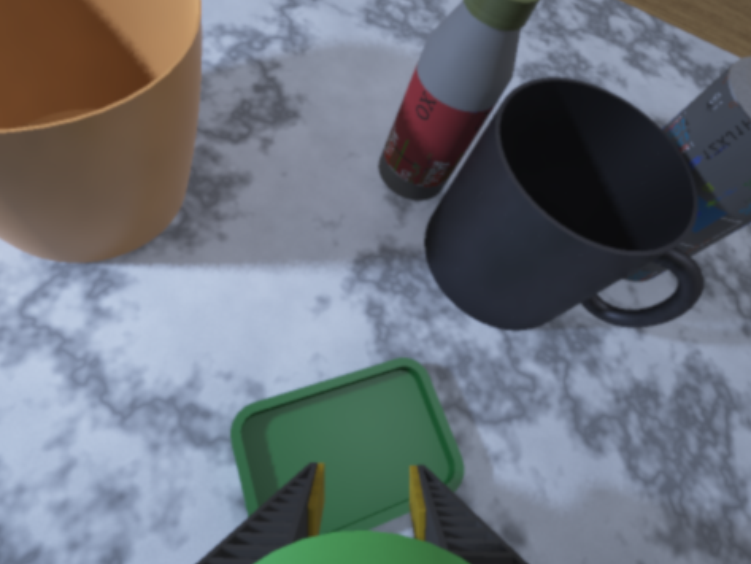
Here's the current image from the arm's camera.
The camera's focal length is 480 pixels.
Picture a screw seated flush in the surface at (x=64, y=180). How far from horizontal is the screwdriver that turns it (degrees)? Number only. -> 5
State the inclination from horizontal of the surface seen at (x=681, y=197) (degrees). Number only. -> 90
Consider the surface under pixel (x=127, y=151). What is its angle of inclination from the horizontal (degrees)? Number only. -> 85
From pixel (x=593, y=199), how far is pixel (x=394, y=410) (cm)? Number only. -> 16.4
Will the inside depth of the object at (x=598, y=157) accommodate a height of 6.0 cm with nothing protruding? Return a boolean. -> True
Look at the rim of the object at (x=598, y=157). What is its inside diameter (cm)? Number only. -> 9.3
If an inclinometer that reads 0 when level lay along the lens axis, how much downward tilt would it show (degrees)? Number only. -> 61
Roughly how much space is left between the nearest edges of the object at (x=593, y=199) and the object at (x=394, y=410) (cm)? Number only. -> 4.6
